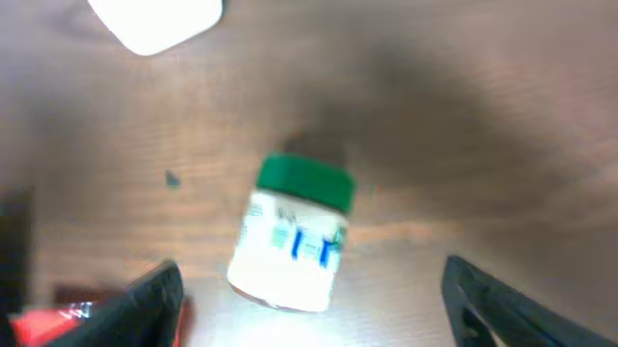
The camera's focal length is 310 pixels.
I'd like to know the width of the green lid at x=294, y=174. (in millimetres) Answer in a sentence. The width across the green lid at x=294, y=174 works out to 24 mm.
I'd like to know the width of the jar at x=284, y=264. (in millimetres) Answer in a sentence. The width across the jar at x=284, y=264 works out to 62 mm.
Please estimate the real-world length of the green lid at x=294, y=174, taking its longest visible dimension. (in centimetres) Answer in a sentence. Tip to tip, the green lid at x=294, y=174 measures about 6.1 cm.
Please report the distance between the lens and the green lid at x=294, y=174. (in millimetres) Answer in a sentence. Relative to the camera, the green lid at x=294, y=174 sits at a depth of 190 mm.
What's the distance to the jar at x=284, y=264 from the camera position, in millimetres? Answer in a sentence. The estimated depth of the jar at x=284, y=264 from the camera is 177 mm.
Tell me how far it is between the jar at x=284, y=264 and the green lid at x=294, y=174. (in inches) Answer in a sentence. From the jar at x=284, y=264 to the green lid at x=294, y=174 it is 2.1 in.
